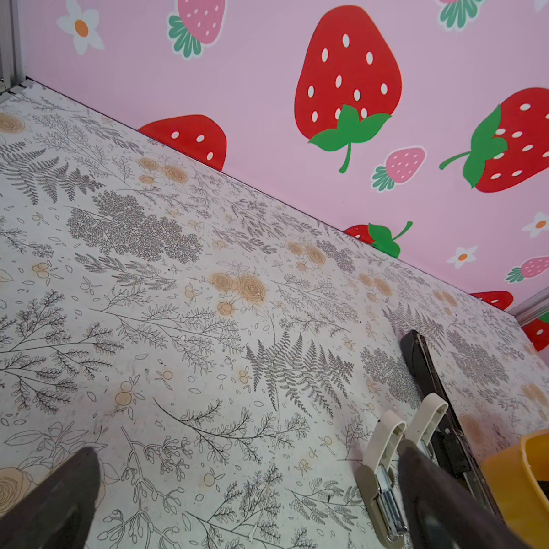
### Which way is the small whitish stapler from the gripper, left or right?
right

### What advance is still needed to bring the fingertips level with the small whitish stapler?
13.8 centimeters

